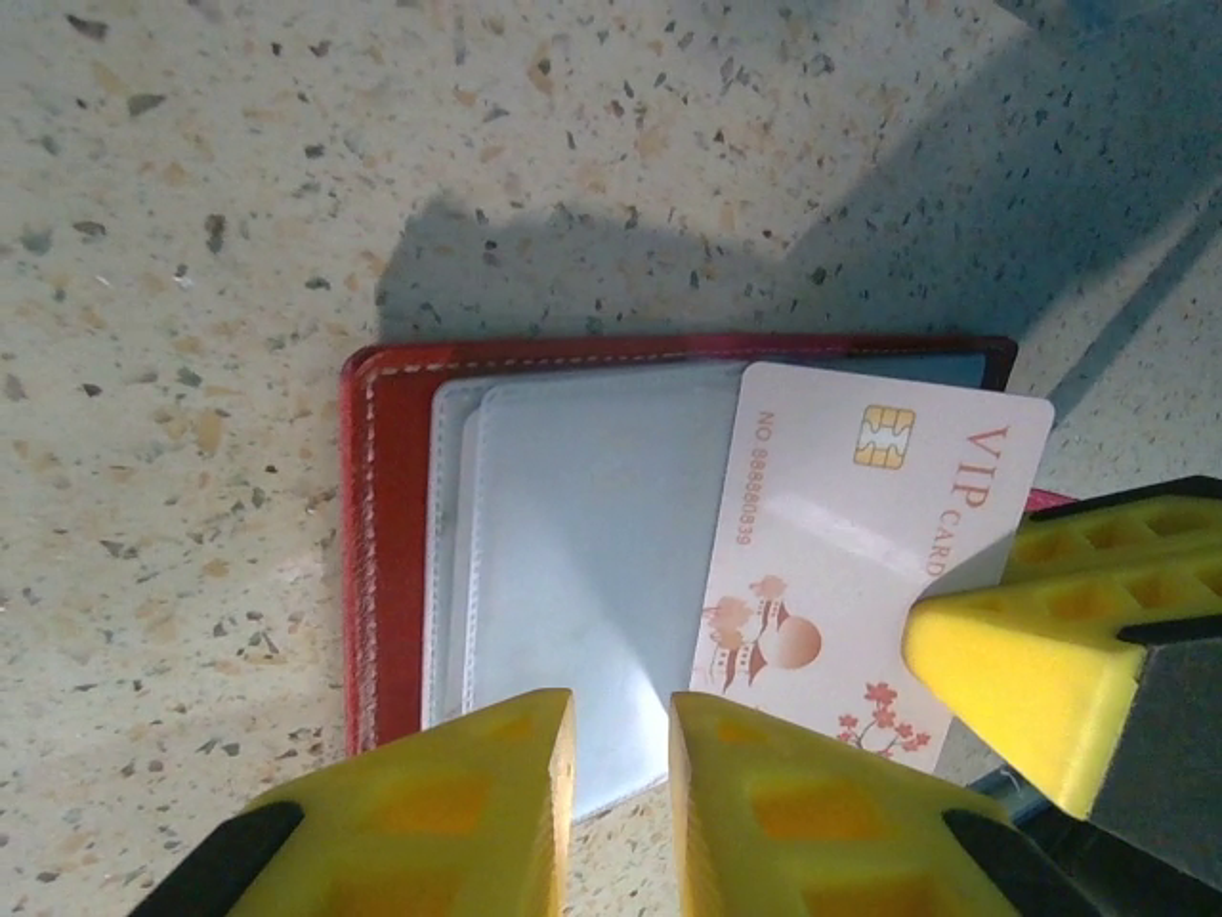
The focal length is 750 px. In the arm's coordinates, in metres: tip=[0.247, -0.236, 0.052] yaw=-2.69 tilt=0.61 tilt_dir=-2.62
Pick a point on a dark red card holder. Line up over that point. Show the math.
Dark red card holder: pixel (384, 575)
Going straight down, the gripper lands at: (501, 601)
Offset right in the image ≈ -0.017 m
Offset up in the image ≈ 0.011 m
Image right, in the arm's axes = (cos(yaw), sin(yaw)) = (cos(-2.69), sin(-2.69)) = (-0.900, -0.436)
Image up, in the arm's axes = (-sin(yaw), cos(yaw)) = (0.436, -0.900)
Move = offset right · image right + offset up · image up = -0.017 · (-0.900, -0.436) + 0.011 · (0.436, -0.900) = (0.020, -0.002) m
Goal = tip + move = (0.247, -0.236) + (0.020, -0.002) = (0.267, -0.238) m
Length of the move = √(0.020² + (-0.002)²) = 0.02010 m
Lined up already (within 0.02 m)? 0.02010 ≥ 0.02, so no
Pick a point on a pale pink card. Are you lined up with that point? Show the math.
Pale pink card: pixel (841, 537)
Going straight down, the gripper lands at: (501, 601)
Offset right in the image ≈ 0.064 m
Offset up in the image ≈ -0.003 m
Image right, in the arm's axes = (cos(yaw), sin(yaw)) = (cos(-2.69), sin(-2.69)) = (-0.900, -0.436)
Image up, in the arm's axes = (-sin(yaw), cos(yaw)) = (0.436, -0.900)
Move = offset right · image right + offset up · image up = 0.064 · (-0.900, -0.436) + (-0.003) · (0.436, -0.900) = (-0.059, -0.025) m
Goal = tip + move = (0.247, -0.236) + (-0.059, -0.025) = (0.188, -0.261) m
Length of the move = √((-0.059)² + (-0.025)²) = 0.064 m
Lined up (within 0.02 m)? 0.064 ≥ 0.02, so no
